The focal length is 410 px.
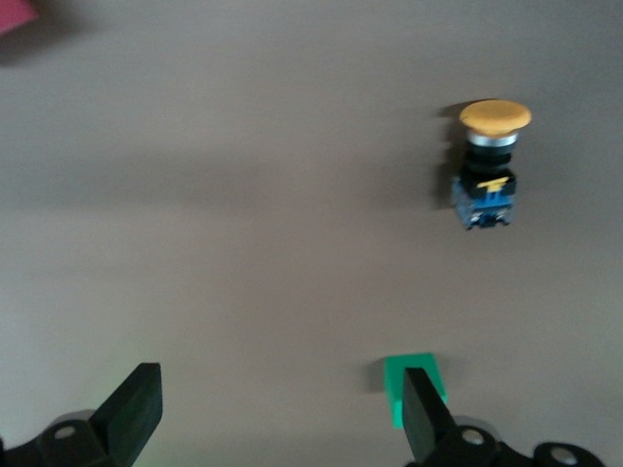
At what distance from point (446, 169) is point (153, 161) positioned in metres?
0.205

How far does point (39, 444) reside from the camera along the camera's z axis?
0.323 ft

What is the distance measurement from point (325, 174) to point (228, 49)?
0.337ft

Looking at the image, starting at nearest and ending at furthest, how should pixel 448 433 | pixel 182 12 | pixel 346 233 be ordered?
pixel 448 433 → pixel 182 12 → pixel 346 233

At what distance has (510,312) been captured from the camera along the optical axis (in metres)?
0.385

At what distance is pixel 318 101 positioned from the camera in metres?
0.260

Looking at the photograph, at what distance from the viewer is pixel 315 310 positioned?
37.3 cm

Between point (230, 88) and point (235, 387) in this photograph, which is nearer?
point (230, 88)

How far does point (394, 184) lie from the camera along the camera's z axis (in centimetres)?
29.9

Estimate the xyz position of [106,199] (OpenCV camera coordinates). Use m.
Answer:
(-0.149, -0.025, 0.295)

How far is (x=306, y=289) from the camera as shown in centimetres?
35.6

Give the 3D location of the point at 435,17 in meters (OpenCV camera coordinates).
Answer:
(0.071, -0.124, 0.234)

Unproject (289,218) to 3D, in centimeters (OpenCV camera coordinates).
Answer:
(-1.7, -1.1, 31.2)

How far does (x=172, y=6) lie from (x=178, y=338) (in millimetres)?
282

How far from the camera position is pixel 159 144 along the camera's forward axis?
272 millimetres

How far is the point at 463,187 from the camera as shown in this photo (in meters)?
0.279

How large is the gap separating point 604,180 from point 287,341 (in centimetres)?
29.5

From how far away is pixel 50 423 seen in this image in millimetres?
466

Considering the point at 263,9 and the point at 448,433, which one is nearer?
the point at 448,433

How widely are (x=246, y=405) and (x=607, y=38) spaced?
1.484ft

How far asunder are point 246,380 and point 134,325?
131mm

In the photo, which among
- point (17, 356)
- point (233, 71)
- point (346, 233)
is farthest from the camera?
point (17, 356)
